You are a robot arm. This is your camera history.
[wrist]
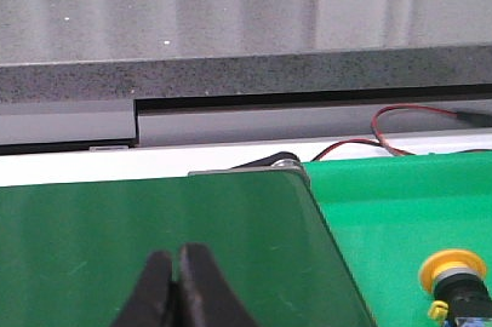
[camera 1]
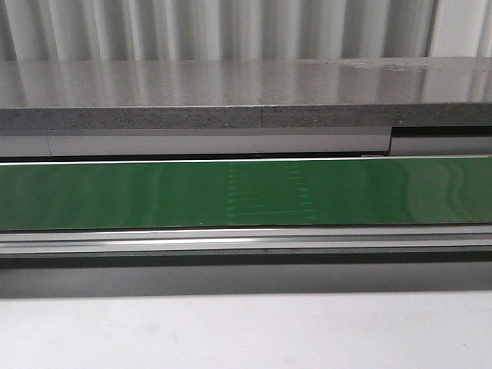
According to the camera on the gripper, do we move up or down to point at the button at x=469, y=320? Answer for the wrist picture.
down
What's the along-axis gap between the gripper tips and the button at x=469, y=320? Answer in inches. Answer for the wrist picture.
6.4 in
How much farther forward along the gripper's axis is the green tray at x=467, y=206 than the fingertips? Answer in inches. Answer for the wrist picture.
12.6 in
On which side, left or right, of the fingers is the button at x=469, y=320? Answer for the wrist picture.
right
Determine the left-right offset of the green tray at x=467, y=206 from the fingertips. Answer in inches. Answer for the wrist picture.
8.8 in right
